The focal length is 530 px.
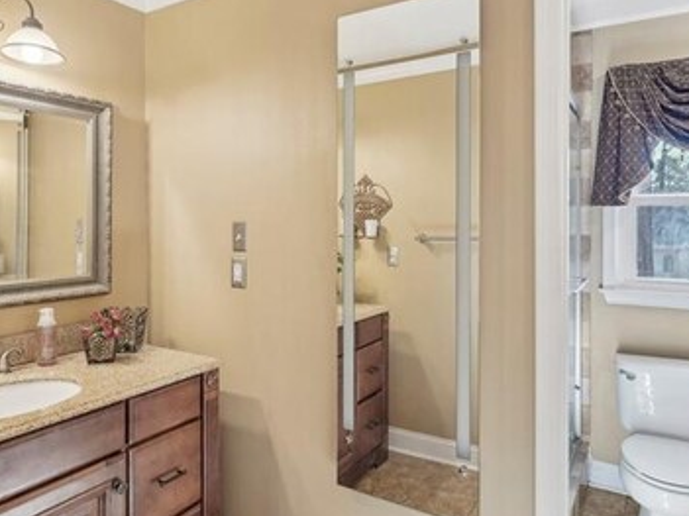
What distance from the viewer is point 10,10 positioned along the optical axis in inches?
71.0

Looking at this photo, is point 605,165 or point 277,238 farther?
point 605,165

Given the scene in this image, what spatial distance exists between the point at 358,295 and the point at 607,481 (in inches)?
80.7

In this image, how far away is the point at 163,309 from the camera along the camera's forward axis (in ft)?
7.72

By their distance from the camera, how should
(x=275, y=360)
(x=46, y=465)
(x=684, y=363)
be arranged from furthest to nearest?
1. (x=684, y=363)
2. (x=275, y=360)
3. (x=46, y=465)

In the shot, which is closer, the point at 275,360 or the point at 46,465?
the point at 46,465

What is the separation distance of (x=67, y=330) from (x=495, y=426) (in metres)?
1.60

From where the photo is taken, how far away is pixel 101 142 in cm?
212

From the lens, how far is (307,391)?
201cm

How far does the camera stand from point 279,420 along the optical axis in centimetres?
208

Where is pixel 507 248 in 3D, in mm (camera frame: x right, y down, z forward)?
(481, -34, 1625)

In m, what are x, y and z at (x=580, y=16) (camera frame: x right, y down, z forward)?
(1.18, -1.22, 2.68)

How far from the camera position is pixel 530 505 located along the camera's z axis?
163cm

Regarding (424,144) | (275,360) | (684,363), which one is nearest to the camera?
(424,144)

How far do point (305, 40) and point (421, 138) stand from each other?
1.96 feet

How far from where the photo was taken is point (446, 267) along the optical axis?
1721 millimetres

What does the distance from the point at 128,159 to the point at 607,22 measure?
2.42 metres

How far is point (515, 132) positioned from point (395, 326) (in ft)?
2.43

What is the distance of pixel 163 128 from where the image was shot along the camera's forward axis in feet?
7.49

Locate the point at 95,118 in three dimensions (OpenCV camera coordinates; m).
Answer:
(-1.03, -0.58, 2.10)

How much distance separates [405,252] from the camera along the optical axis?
71.0 inches

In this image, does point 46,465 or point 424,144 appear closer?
point 46,465

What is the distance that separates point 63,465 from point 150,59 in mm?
1690
